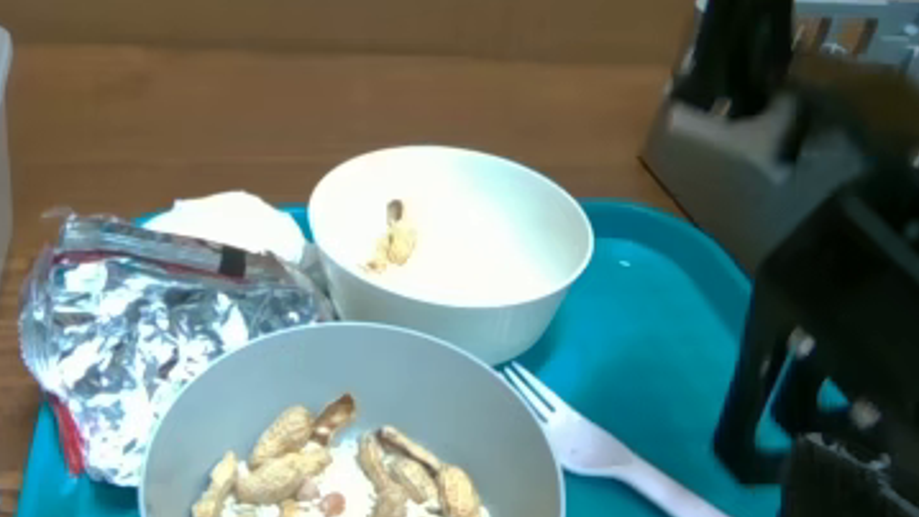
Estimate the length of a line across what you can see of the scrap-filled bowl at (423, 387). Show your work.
Physical size ≈ 12.1 cm
Edge pixels: (141, 476), (559, 472)
Apparent size = √((559 − 141)² + (476 − 472)²) = 418 px
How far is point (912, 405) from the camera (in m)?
0.181
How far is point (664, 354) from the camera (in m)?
0.359
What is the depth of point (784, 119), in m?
0.222
